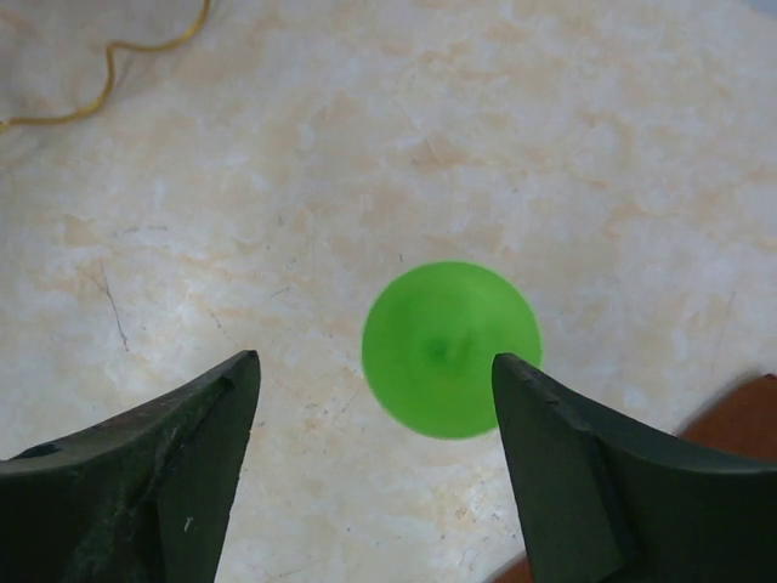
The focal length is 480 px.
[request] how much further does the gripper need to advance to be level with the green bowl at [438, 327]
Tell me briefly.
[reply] Approximately 4.6 cm.
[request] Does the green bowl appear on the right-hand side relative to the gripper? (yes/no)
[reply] yes
